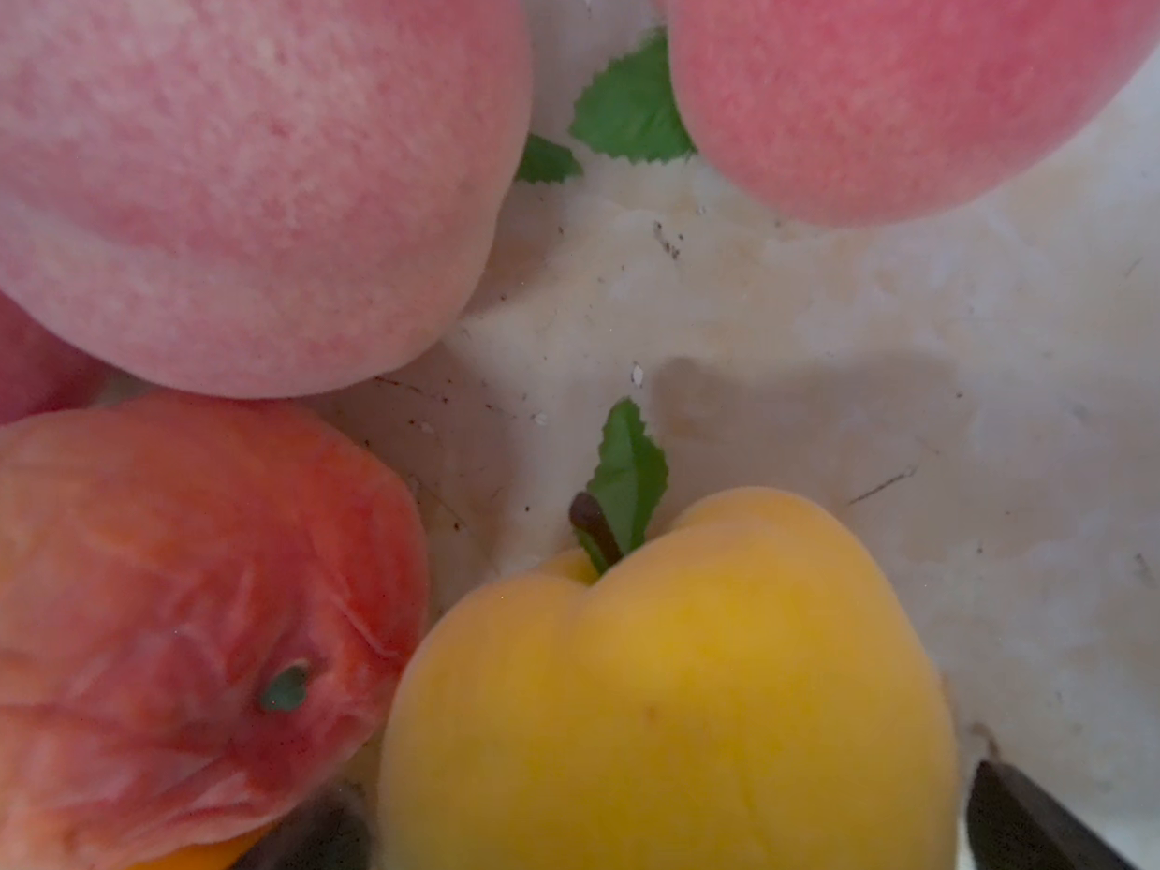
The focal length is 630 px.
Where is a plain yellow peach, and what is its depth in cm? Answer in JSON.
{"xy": [664, 764], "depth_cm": 7.2}
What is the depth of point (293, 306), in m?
0.083
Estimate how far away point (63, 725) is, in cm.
7.7
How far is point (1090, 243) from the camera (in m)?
0.131
